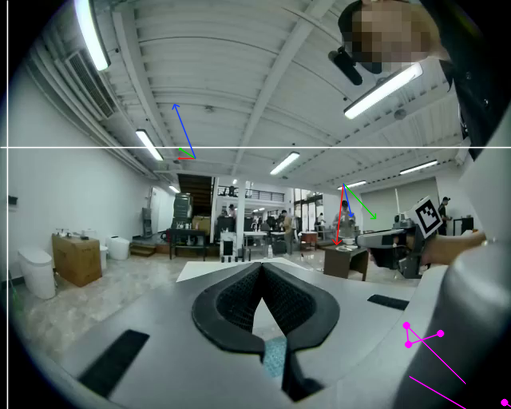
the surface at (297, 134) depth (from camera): 2.23 m
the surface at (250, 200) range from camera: 5.89 m
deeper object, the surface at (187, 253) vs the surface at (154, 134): The surface at (187, 253)
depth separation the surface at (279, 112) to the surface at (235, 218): 2.79 m
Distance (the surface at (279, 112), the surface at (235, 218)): 3.68 m
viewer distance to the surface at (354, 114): 1.15 m
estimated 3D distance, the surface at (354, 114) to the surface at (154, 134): 3.71 m
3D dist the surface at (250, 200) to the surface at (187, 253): 3.59 m
